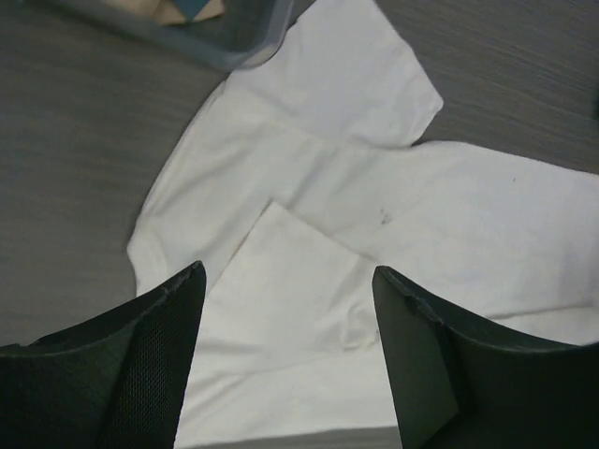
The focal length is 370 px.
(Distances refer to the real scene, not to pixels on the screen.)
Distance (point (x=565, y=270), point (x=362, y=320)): 32.4 centimetres
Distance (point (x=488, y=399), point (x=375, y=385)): 41.0 centimetres
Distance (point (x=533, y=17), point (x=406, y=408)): 55.0 centimetres
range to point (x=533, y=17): 46.5 centimetres
